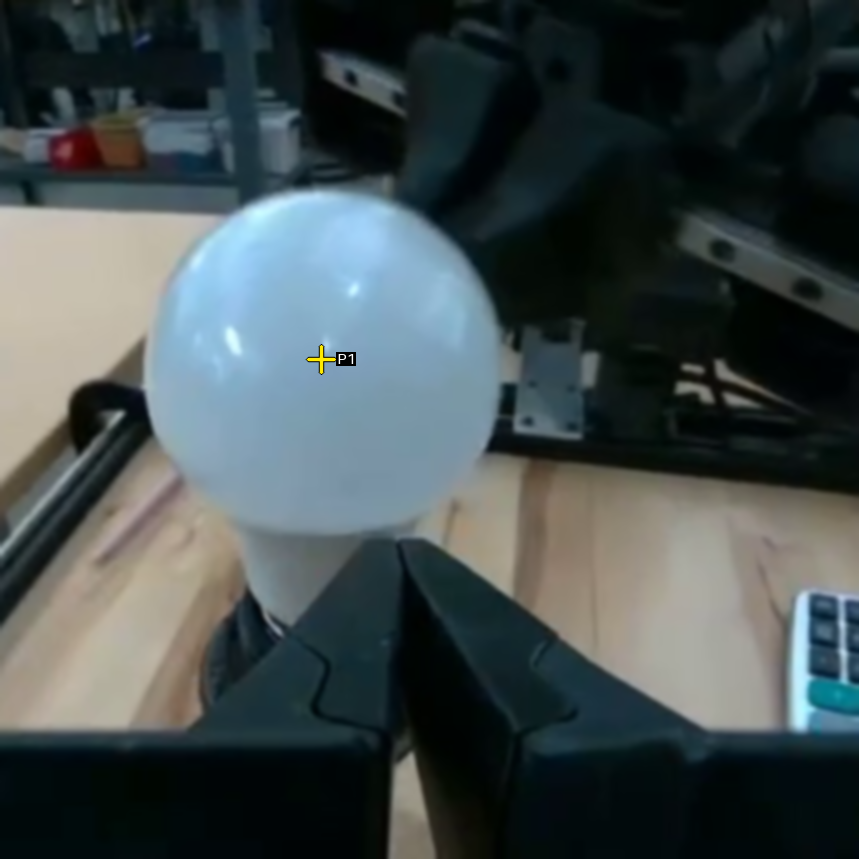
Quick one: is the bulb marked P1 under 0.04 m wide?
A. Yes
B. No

B

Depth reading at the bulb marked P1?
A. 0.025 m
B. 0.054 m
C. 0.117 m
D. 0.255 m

C

